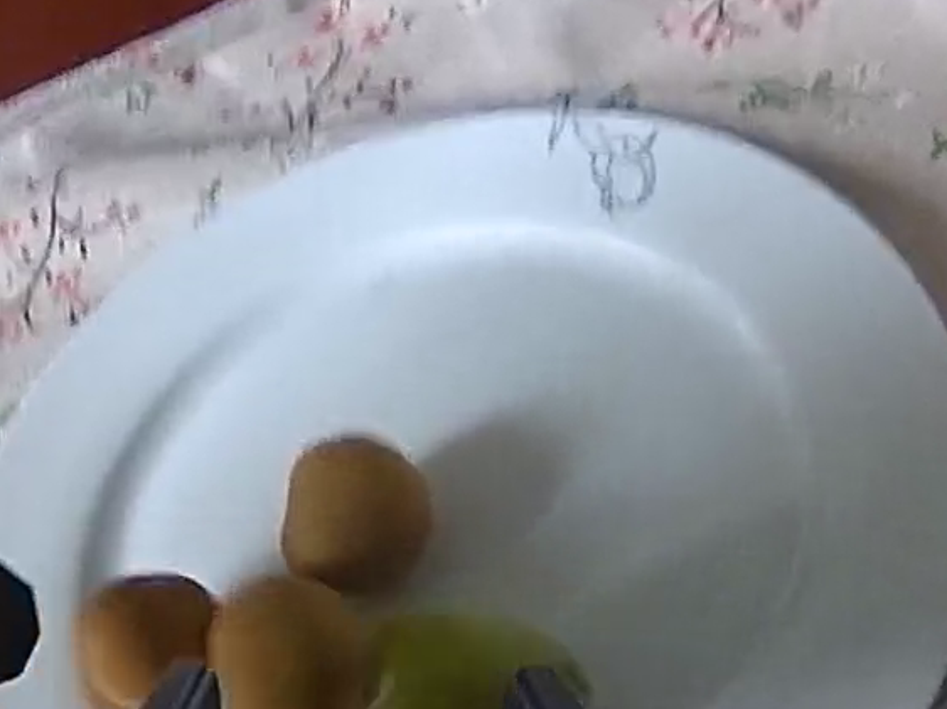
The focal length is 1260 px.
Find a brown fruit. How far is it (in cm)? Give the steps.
Pixel: (353, 502)
Endpoints: (287, 503), (431, 526)
Apparent size = √((431 - 287)² + (526 - 503)²) = 146 px
True size ≈ 2.6 cm
Distance = focal length · true size / apparent size = 1260 · 2.6 / 146 = 22.4 cm
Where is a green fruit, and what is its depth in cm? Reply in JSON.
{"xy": [447, 669], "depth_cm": 20.5}
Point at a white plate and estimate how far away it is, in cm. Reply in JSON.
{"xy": [671, 388], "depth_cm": 24.0}
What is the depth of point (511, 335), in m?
0.263
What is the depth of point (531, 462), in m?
0.242
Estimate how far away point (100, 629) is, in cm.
22.1
